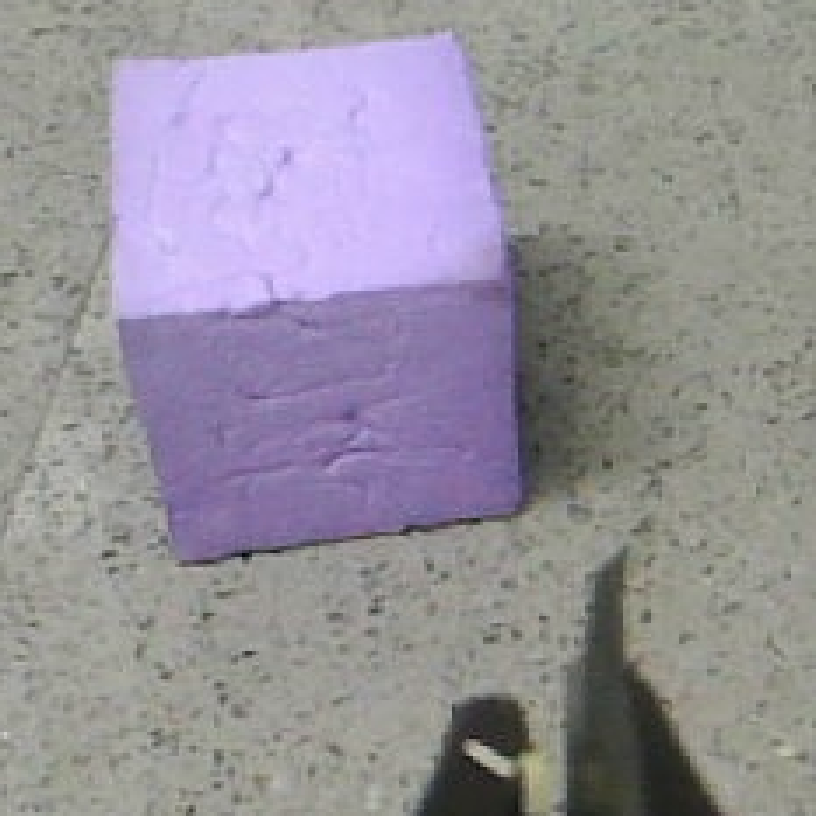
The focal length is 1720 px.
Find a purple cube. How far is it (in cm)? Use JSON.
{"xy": [309, 243], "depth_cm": 25.8}
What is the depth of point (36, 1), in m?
0.398
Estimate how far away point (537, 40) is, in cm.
38.5
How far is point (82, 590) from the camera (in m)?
0.287
